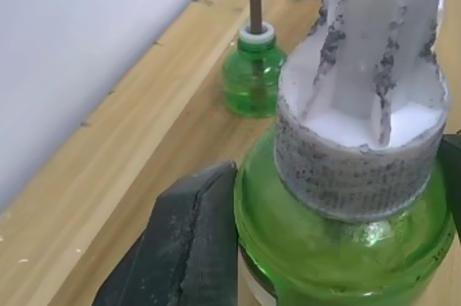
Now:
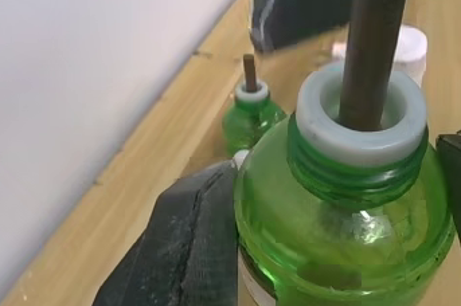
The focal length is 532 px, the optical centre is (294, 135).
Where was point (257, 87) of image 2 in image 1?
[262, 30]
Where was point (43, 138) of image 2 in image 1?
[28, 70]
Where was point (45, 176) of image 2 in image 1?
[28, 112]
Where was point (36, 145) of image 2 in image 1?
[20, 77]
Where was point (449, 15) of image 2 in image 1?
out of view
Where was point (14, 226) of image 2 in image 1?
out of view
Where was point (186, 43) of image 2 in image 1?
out of view
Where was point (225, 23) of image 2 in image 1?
out of view
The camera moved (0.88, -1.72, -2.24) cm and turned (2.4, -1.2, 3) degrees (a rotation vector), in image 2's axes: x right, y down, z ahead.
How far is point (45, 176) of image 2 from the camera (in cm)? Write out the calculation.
Match in image 1: (28, 112)
Lens distortion: small
Corrected for the turn = (28, 112) rotated by (-2.4, 1.2, -3) degrees = (42, 148)
Shift in y = 148 - 176 = -28 px
Pixels from centre = 148 - 135 = 13 px
Depth = (focal length × move down - pixels from centre × move ahead) / shift = (532 × (-1.72) - 13 × (-2.24)) / (-28) = (-915.04 - (-29.12)) / (-28) = -885.92 / (-28) = 31.6 cm
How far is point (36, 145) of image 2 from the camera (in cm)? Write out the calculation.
Match in image 1: (20, 77)
Lens distortion: small
Corrected for the turn = (20, 77) rotated by (-2.4, 1.2, -3) degrees = (33, 114)
Shift in y = 114 - 145 = -31 px
Pixels from centre = 114 - 135 = -21 px
Depth = (focal length × move down - pixels from centre × move ahead) / shift = (532 × (-1.72) - (-21) × (-2.24)) / (-31) = (-915.04 - 47.04) / (-31) = -962.08 / (-31) = 31.0 cm
